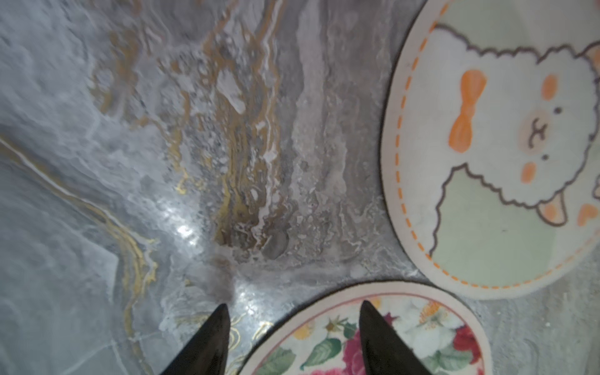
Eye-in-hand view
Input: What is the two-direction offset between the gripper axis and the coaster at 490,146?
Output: right: 10.0 cm, up: 5.8 cm
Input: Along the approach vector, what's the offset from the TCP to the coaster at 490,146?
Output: 4.3 cm
